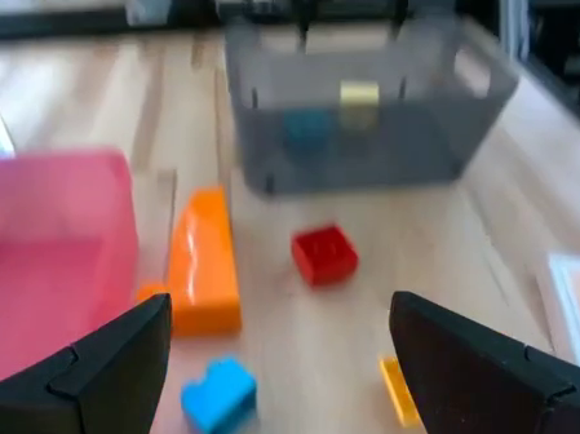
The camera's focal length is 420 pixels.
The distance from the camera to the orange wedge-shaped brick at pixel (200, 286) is 23.2 cm.
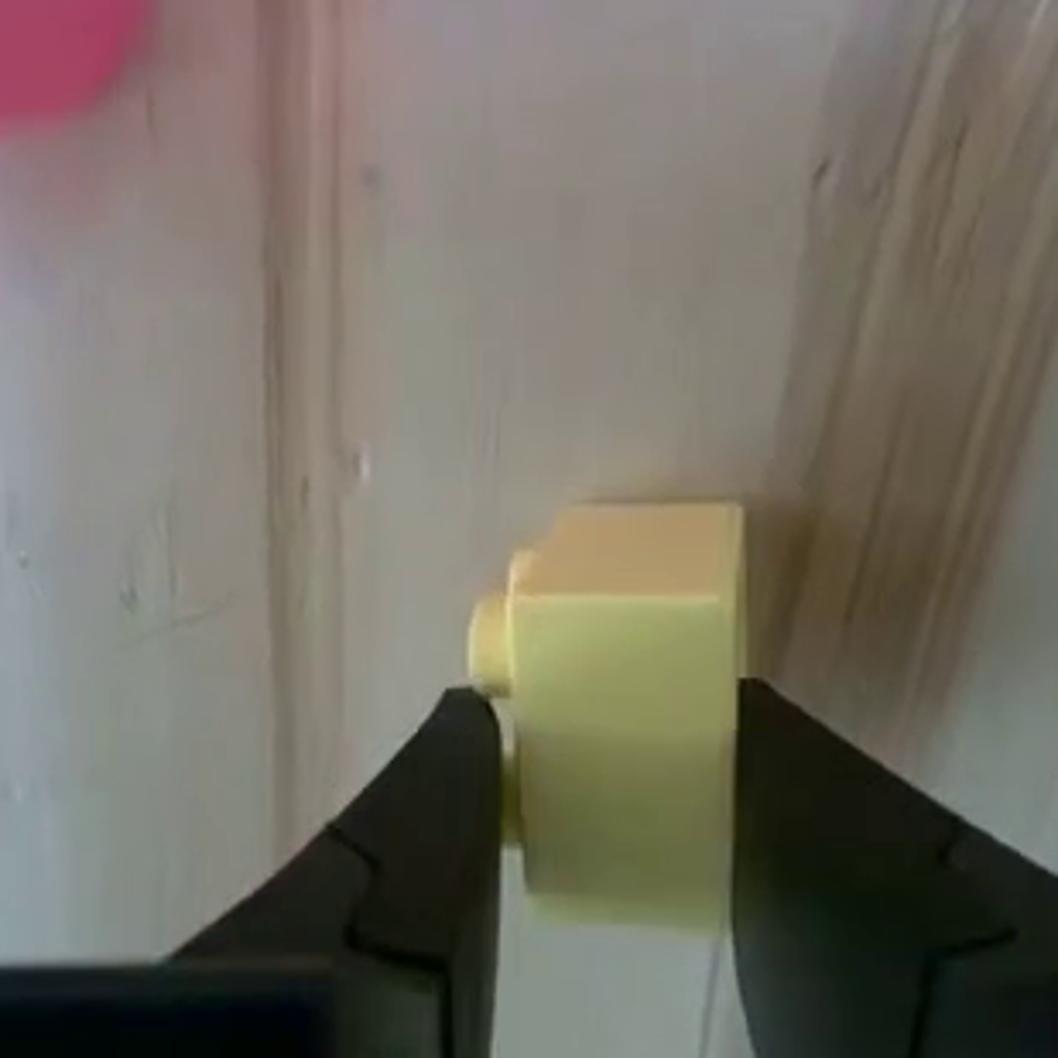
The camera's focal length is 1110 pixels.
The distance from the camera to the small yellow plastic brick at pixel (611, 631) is 9.2 cm.
